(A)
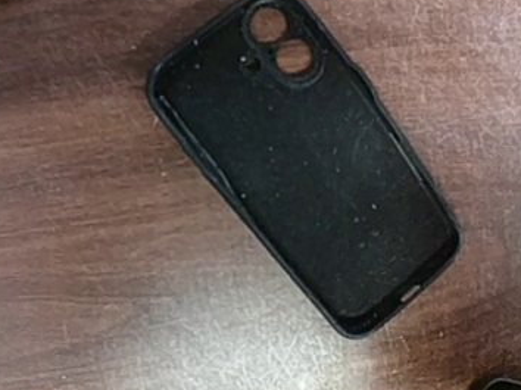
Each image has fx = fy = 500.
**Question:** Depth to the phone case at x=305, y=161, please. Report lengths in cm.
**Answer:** 21.0 centimeters

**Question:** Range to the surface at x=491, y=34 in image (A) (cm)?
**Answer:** 21.9 centimeters

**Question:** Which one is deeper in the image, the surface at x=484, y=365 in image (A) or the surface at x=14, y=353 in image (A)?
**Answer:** the surface at x=484, y=365 in image (A)

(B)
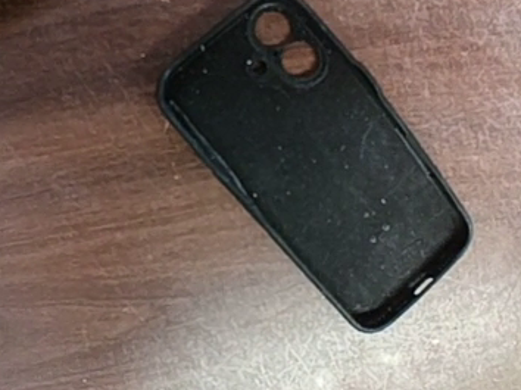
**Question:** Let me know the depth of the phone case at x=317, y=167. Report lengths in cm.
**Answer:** 21.4 centimeters

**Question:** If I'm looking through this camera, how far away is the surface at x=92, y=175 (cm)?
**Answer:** 20.3 centimeters

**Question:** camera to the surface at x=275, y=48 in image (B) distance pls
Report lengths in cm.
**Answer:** 20.5 centimeters

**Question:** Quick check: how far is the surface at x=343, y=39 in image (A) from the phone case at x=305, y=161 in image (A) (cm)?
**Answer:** 5.6 centimeters

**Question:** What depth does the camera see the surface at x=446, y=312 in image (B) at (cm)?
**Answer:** 23.5 centimeters

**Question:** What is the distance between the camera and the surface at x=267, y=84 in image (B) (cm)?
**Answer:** 20.6 centimeters

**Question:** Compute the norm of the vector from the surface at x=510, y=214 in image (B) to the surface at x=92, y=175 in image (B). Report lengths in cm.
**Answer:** 20.4 centimeters

